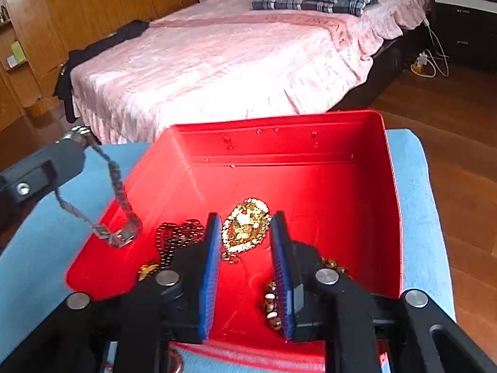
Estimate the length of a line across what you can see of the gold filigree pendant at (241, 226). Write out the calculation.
True span ≈ 1.9 cm
Opposite edges: (231, 211), (255, 247)
Span in pixels = √((255 - 231)² + (247 - 211)²) = 43 px
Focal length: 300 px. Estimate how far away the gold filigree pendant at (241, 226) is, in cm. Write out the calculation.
Depth = focal length × true span / span in pixels = 300 × 1.9 / 43 = 13.3 cm
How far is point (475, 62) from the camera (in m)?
1.331
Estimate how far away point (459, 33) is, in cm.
132.3
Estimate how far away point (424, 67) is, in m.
1.489
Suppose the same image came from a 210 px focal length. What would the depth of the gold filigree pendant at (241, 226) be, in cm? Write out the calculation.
Depth = focal length × true span / span in pixels = 210 × 1.9 / 43 = 9.3 cm
